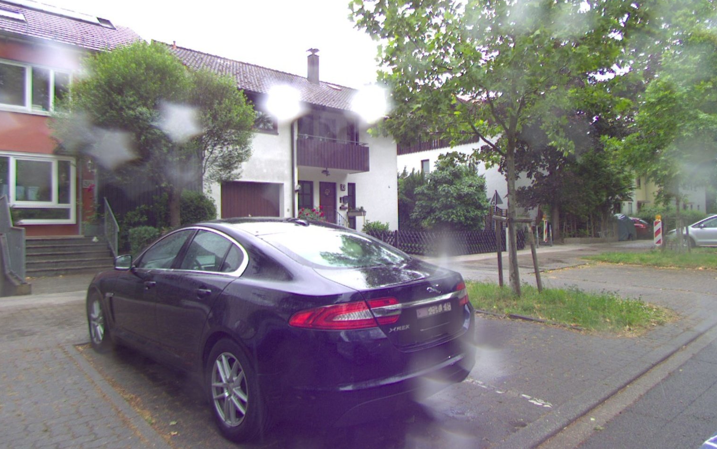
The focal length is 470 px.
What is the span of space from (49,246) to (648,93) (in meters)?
18.6

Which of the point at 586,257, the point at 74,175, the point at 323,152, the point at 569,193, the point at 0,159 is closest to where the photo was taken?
the point at 0,159

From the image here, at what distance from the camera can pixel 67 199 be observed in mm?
14473

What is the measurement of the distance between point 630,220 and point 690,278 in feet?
67.5

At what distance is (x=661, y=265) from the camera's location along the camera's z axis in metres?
14.3

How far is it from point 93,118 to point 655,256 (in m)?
16.3

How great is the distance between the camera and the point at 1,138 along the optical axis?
13.4 metres

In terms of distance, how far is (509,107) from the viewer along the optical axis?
7.71 meters

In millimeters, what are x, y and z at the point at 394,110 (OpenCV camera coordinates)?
(687, -2084, 8823)

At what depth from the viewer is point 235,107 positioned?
1140cm

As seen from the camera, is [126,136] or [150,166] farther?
[150,166]

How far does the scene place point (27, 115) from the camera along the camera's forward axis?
1380cm

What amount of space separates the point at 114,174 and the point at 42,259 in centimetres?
273

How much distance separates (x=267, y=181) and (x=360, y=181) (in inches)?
226

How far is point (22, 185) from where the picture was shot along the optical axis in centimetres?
1368

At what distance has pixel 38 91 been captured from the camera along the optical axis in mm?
16886

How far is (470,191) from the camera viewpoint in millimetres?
18825

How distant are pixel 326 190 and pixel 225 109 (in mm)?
8800

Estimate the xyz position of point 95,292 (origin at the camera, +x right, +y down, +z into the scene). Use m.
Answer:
(-3.04, 0.75, 5.32)

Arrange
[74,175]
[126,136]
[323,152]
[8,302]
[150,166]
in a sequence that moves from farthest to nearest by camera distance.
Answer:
[323,152]
[74,175]
[150,166]
[126,136]
[8,302]

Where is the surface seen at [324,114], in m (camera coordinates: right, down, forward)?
(-1.45, -4.53, 19.94)

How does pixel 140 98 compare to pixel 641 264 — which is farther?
pixel 641 264

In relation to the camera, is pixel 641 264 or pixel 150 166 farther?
pixel 641 264
